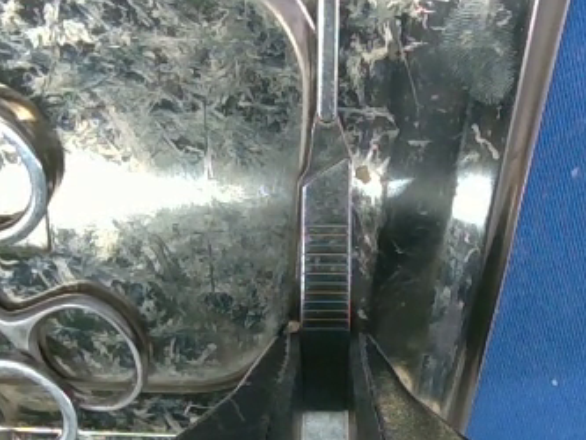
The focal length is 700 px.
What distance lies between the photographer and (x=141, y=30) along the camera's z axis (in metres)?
0.12

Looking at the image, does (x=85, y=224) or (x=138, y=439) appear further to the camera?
(x=138, y=439)

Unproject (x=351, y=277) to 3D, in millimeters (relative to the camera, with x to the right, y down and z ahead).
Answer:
(12, 12, 138)

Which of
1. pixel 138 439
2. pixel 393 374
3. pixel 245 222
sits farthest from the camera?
pixel 138 439

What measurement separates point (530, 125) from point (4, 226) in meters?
0.10

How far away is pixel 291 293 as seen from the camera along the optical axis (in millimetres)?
143

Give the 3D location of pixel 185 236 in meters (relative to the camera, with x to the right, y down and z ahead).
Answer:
(-0.021, 0.003, 0.138)

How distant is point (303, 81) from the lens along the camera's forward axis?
0.413ft

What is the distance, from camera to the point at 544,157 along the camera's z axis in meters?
0.13

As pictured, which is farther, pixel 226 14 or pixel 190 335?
pixel 190 335

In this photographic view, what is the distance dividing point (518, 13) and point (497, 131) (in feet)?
0.07

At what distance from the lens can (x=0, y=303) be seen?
0.14 m

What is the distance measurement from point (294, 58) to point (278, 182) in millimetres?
23

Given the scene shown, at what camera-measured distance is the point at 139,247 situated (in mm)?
140

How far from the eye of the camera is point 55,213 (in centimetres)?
13.7

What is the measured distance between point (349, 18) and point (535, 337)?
3.12 inches

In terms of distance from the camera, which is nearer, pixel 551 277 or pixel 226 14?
pixel 226 14

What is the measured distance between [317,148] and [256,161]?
1.2cm

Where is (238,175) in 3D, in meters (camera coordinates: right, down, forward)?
(-0.010, -0.008, 0.133)

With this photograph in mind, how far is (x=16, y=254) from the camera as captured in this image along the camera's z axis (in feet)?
0.46

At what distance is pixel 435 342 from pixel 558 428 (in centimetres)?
4.3

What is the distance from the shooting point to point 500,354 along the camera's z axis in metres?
0.15

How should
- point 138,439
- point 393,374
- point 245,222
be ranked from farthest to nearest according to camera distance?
1. point 138,439
2. point 245,222
3. point 393,374
